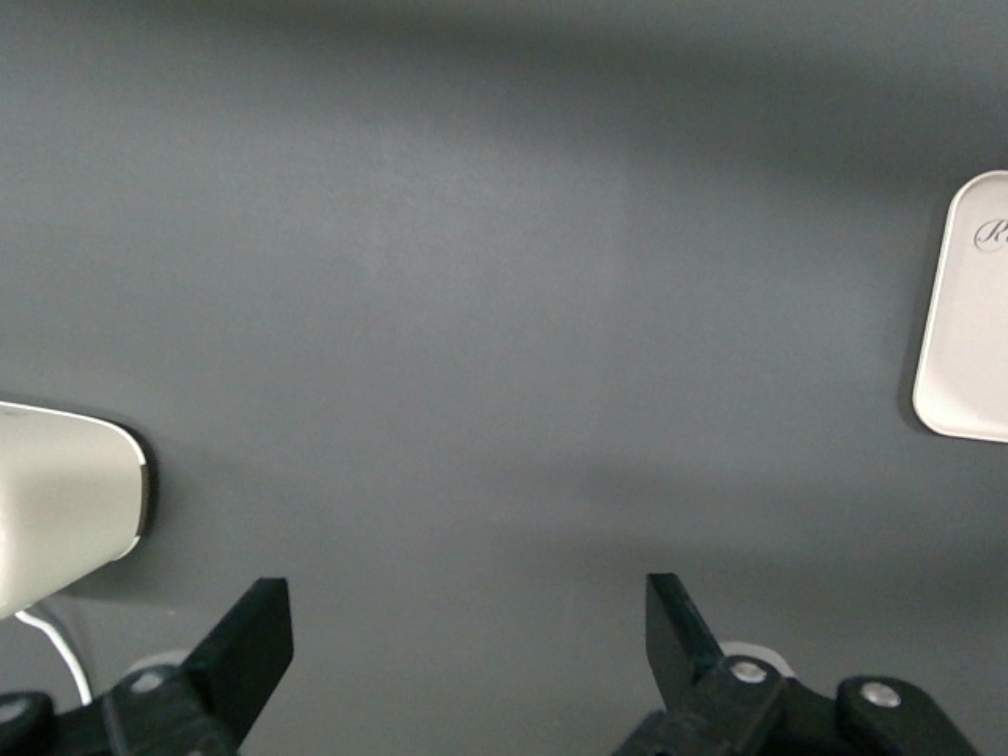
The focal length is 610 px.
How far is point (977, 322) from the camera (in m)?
0.52
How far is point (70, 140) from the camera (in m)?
0.54
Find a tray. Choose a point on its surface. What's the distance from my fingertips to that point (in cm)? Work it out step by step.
Where the fingertips would meet: pixel (470, 615), depth ~ 16.4 cm
Tray: pixel (964, 315), depth ~ 51.6 cm
Ahead = object depth - fingertip depth = 51.6 - 16.4 = 35.2 cm
Right of the fingertips ~ 39.9 cm
Down from the fingertips ~ -12.1 cm
Straight-line distance = sqrt(ahead**2 + right**2 + down**2) = sqrt(35.2**2 + 39.9**2 + (-12.1)**2) = 54.6 cm
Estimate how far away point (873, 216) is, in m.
0.51
